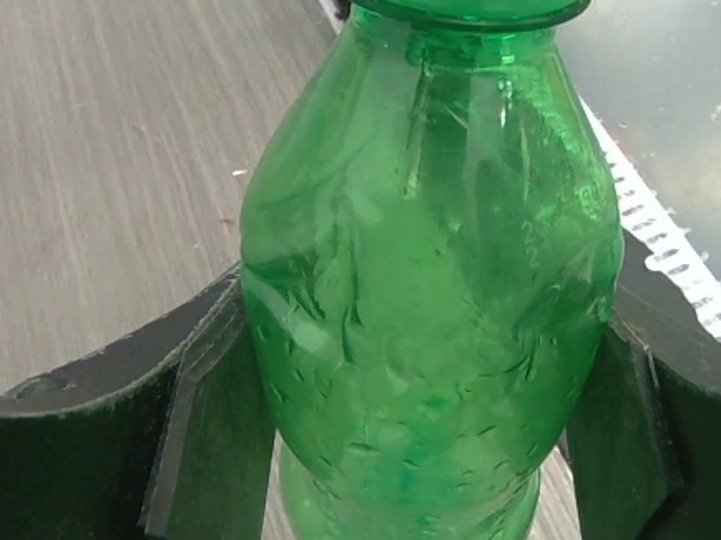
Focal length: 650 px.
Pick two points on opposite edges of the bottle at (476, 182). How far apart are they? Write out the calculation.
Real size ≈ 5.5 cm
Edge pixels: (251, 182), (612, 182)
Size in pixels = 612 - 251 = 361 px
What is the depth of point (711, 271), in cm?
37.4
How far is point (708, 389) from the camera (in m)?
0.071
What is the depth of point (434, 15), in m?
0.076
